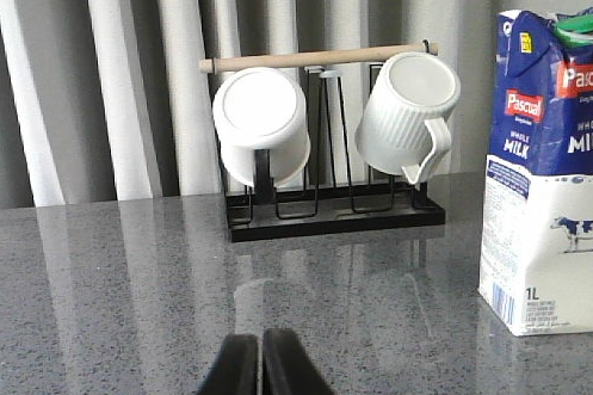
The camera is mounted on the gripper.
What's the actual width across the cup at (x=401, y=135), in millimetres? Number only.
81
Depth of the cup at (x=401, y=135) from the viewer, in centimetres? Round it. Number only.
55
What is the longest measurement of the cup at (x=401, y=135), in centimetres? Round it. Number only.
12
